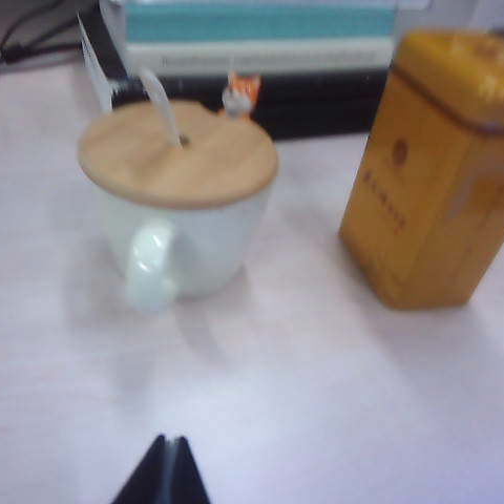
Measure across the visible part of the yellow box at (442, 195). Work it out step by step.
Physical size ≈ 15.0 cm
Edge pixels: (406, 308), (494, 37)
Size in pixels = sqrt((494 - 406)^2 + (308 - 37)^2) = 285 px
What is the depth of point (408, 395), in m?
0.239
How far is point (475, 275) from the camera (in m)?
0.273
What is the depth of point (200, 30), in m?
0.396
